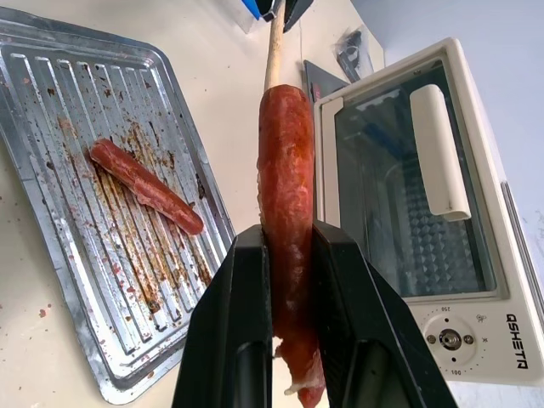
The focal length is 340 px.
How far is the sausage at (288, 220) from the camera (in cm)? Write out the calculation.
Real span ~ 8.2 cm
Edge pixels: (282, 85), (296, 391)
Span in pixels = sqrt((296 - 282)**2 + (391 - 85)**2) = 306 px
Depth = focal length * real span / span in pixels = 340 * 8.2 / 306 = 9.1 cm
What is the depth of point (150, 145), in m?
0.248
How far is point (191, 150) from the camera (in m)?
0.273
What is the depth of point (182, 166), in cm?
26.6
